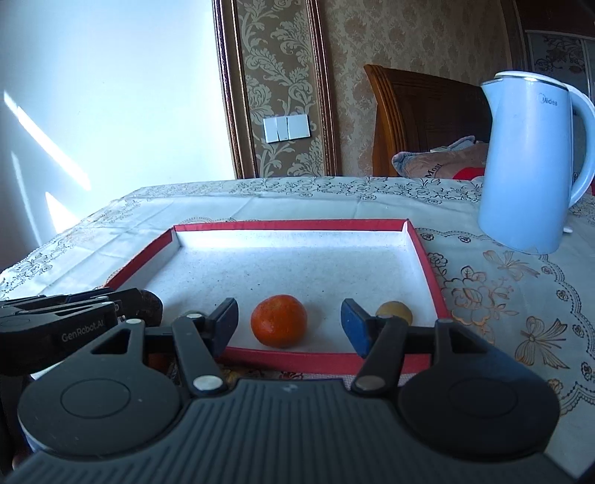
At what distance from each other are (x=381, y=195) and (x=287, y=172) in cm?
59.9

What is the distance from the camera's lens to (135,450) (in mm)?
33

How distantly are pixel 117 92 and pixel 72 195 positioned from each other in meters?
0.408

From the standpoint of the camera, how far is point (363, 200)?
0.474m

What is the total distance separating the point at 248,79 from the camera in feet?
2.775

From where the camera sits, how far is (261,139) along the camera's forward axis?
94.7 cm

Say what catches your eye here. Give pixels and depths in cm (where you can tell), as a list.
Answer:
- orange tangerine [278,325]: 19.6 cm
- pale blue kettle [531,167]
- small yellowish fruit [396,311]
- tabletop [501,298]: 20.9 cm
- shallow red-rimmed tray [290,224]: 34.2 cm

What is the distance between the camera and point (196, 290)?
291 mm

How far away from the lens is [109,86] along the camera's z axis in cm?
71.7

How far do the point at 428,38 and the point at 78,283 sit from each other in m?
1.807

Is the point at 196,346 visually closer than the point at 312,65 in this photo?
Yes

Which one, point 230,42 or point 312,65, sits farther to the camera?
point 312,65

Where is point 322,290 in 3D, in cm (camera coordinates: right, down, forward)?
(3.3, 5.4, 26.5)

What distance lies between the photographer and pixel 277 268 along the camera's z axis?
12.21 inches

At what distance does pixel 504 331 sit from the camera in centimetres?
17.5

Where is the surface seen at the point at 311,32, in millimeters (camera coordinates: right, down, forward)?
(86, -780, 858)

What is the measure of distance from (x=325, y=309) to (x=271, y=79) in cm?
89.3

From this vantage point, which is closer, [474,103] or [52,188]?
[52,188]
